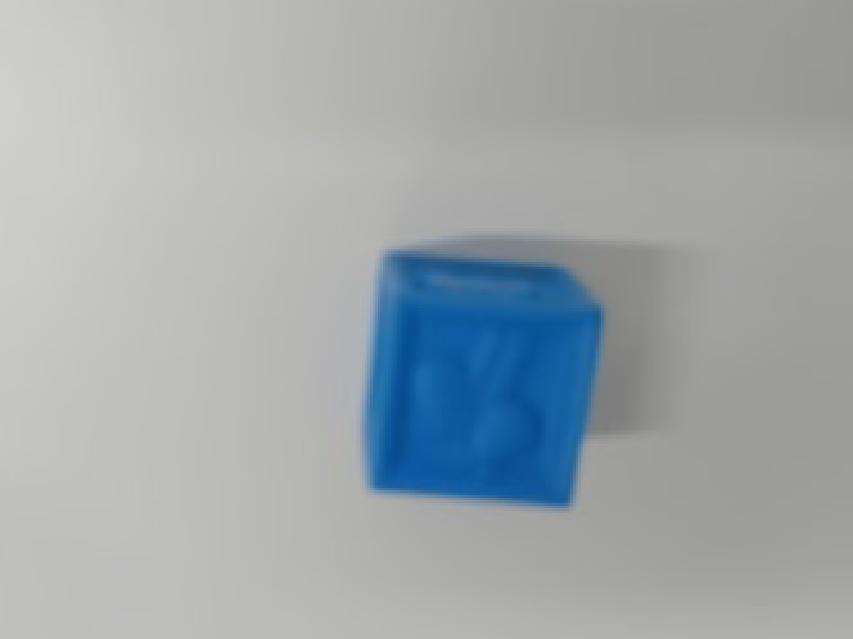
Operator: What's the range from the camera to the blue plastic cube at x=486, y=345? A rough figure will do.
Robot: Around 33 centimetres.
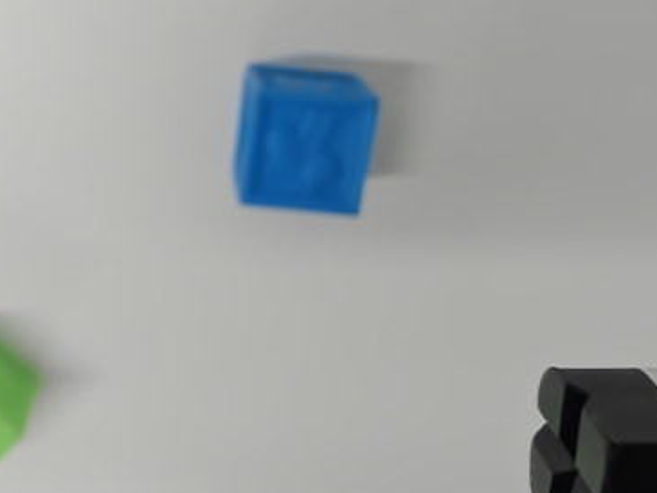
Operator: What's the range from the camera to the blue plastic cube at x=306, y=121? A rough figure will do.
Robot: Around 39 centimetres.
